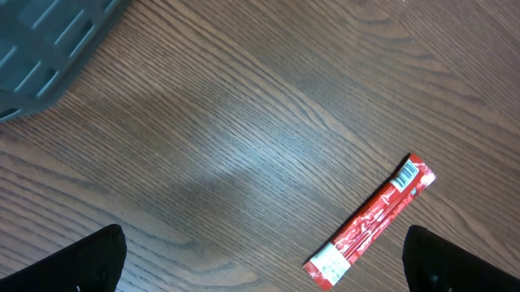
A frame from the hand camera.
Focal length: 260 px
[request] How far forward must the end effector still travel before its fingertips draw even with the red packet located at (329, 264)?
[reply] 0.096 meters.
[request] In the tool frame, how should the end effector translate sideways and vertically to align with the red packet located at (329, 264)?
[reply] Right: 0.062 meters, then down: 0.128 meters.
